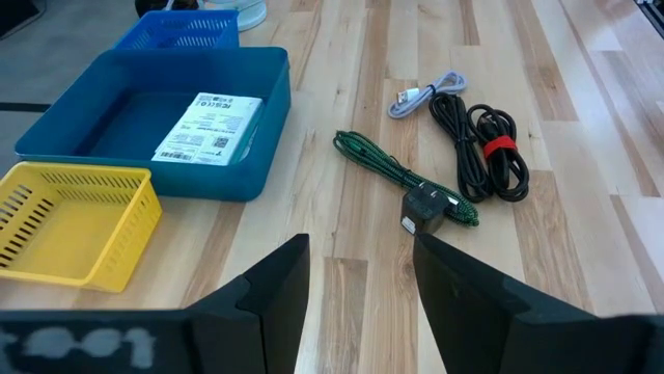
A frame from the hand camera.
The distance between the lens and the spot at <20, 219> is 13.0 inches.
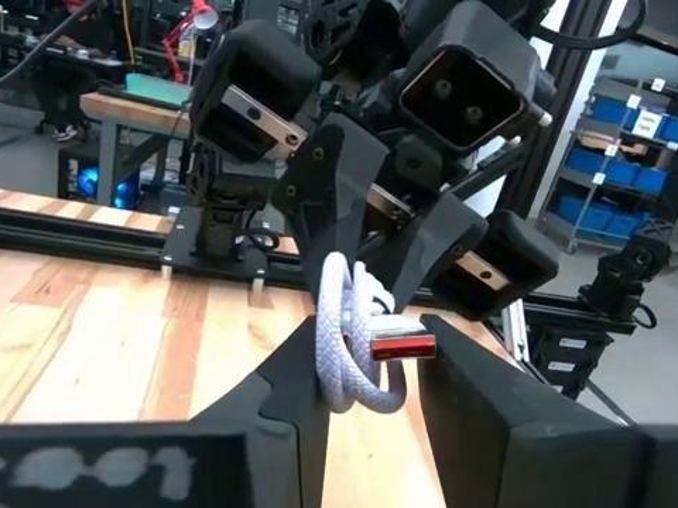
The distance between the lens and the spot at <654, 407> is 88.2 inches.
